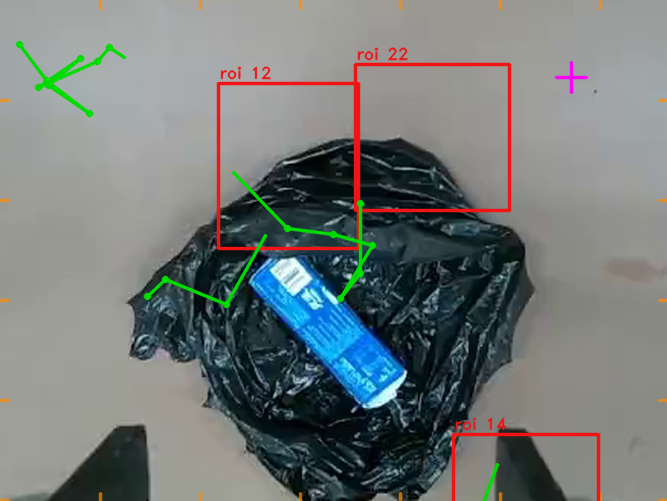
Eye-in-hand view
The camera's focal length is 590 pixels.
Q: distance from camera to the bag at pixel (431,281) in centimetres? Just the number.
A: 62.6
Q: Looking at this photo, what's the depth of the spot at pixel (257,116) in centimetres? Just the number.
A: 60.6
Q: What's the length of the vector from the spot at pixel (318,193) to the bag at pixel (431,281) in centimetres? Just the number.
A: 15.5
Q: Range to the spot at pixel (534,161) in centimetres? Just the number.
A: 61.1
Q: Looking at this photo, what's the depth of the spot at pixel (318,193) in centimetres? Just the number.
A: 58.0
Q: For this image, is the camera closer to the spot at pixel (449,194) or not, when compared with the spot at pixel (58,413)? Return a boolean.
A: True
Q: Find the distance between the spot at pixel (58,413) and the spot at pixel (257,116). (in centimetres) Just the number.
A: 40.3
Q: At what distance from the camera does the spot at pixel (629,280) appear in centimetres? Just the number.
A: 63.2
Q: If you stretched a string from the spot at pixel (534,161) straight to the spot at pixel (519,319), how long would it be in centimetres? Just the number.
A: 17.3
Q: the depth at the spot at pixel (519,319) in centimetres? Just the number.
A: 64.5
